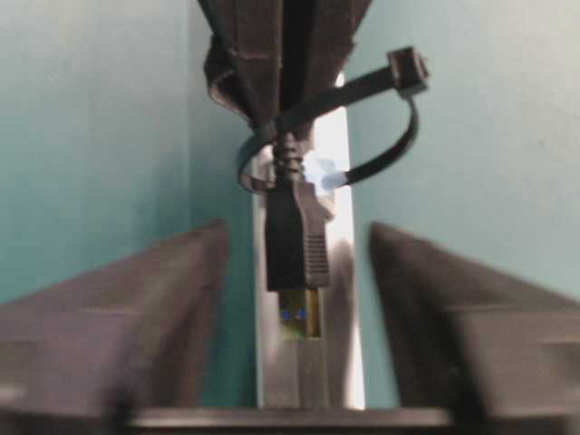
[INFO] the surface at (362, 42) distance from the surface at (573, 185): 9.6 cm.
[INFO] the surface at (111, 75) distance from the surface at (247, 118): 8.1 cm.
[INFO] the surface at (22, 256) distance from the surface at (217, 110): 8.3 cm.
